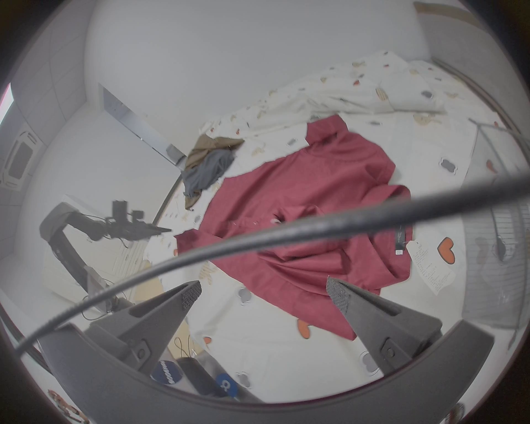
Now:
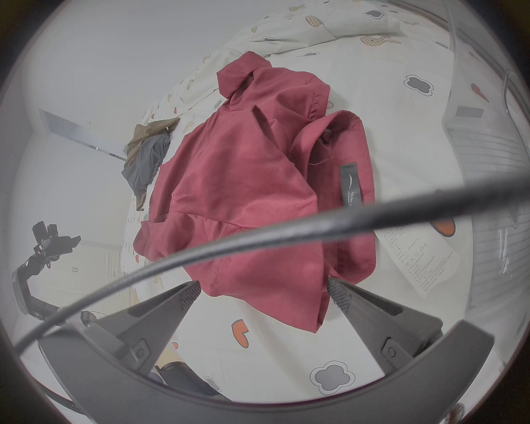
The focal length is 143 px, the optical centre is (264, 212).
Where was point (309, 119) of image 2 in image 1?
[378, 183]
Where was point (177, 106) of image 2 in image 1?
[240, 129]
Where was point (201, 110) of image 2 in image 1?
[271, 141]
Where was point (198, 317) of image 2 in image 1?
[259, 314]
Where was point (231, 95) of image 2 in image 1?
[313, 143]
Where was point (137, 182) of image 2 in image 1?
[195, 185]
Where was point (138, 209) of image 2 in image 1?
[187, 208]
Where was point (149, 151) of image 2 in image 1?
[215, 162]
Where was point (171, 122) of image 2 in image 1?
[236, 142]
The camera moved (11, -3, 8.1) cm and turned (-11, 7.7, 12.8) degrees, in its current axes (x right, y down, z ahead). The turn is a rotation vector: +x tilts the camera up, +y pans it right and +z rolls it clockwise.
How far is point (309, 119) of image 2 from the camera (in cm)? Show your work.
Match in image 1: (378, 183)
Lens distortion: too large to triangulate
Estimated depth ≈ 14.8 cm
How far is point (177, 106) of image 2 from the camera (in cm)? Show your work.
Match in image 1: (240, 129)
Lens distortion: too large to triangulate
Estimated depth ≈ 64.5 cm
